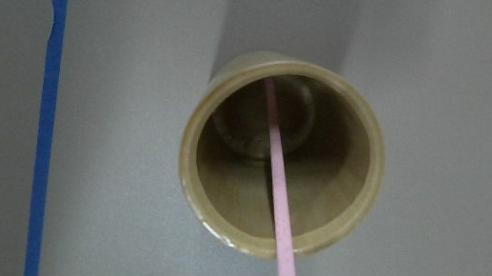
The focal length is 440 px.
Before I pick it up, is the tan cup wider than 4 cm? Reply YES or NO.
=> YES
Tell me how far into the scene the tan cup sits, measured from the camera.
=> 20.8 cm
